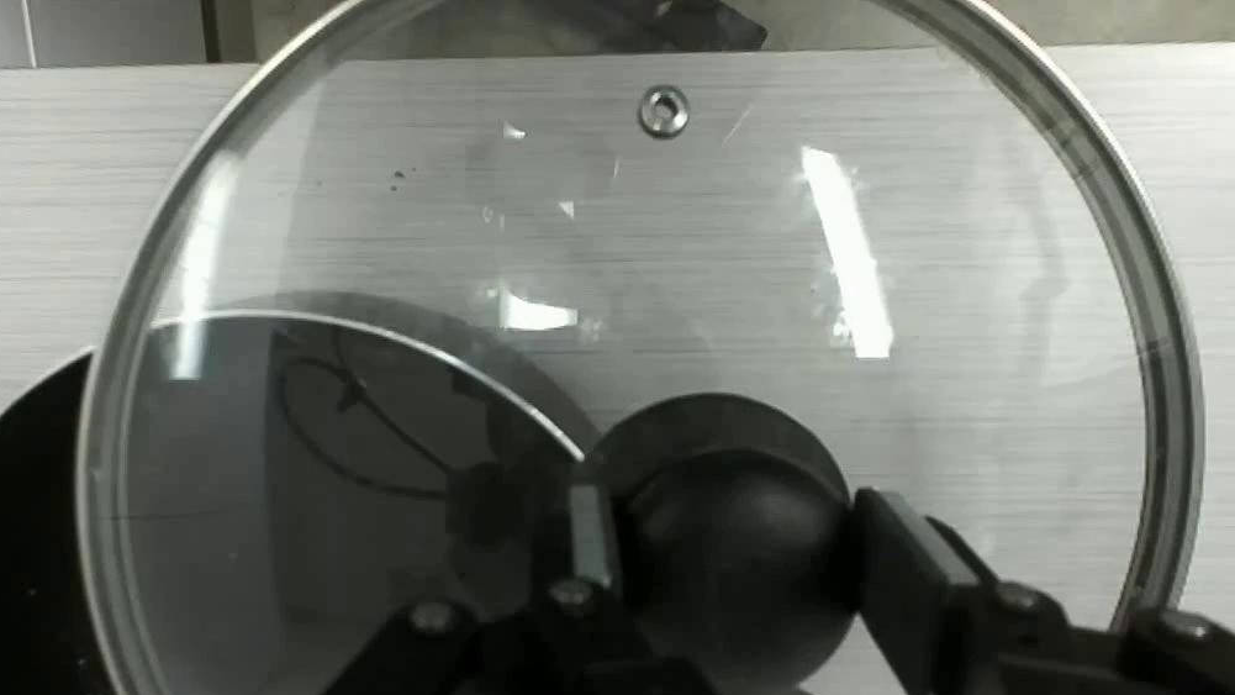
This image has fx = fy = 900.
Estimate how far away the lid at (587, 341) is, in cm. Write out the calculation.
Actual size ~ 24.1 cm
Edges: (82, 453), (1151, 218)
Size in the image = sqrt((1151 - 82)**2 + (453 - 218)**2) = 1095 px
Distance from the camera = focal length * actual size / size in the image = 900 * 24.1 / 1095 = 19.8 cm
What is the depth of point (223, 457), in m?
0.20
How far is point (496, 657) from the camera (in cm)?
12.0
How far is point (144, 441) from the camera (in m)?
0.19
